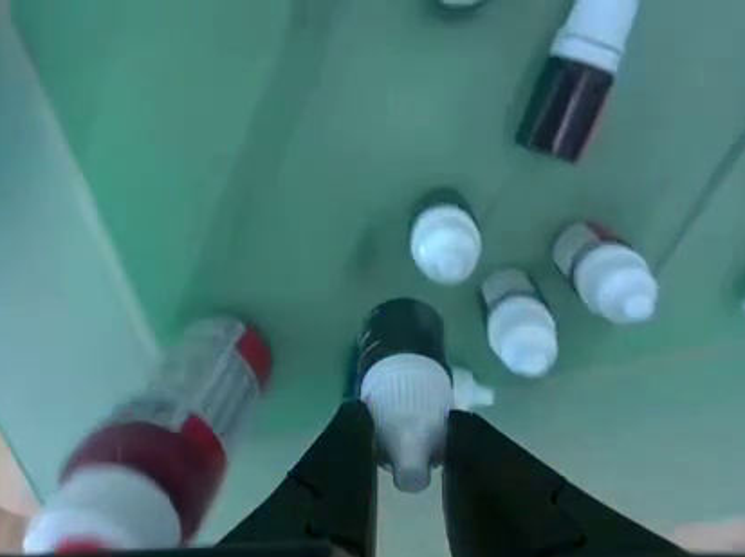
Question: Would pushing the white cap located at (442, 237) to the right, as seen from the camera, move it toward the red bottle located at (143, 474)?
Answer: no

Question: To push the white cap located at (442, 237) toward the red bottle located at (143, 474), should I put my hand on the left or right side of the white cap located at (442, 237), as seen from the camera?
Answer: right

